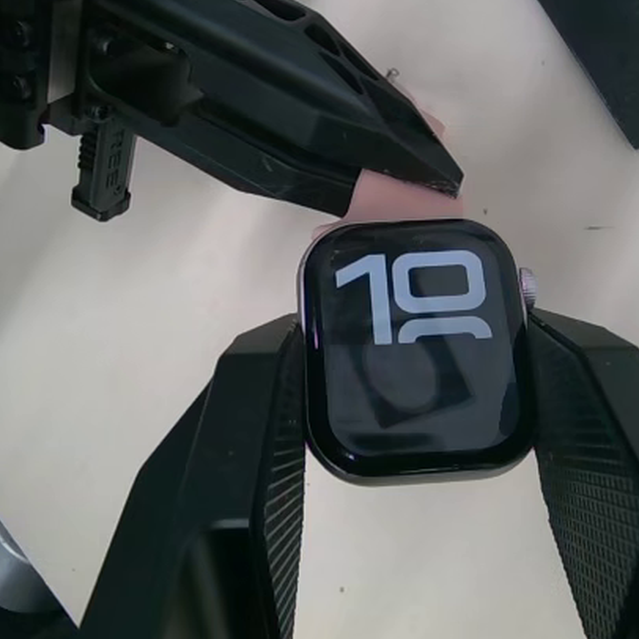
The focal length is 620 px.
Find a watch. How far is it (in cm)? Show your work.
Location: (414, 307)
Edges: (412, 221), (425, 477)
Apparent size = √((425 − 412)² + (477 − 221)²) = 256 px
Physical size ≈ 3.8 cm
Distance from the camera = focal length × physical size / apparent size = 620 × 3.8 / 256 = 9.2 cm
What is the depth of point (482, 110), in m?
0.192
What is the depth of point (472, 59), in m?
0.197
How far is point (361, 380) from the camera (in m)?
0.089
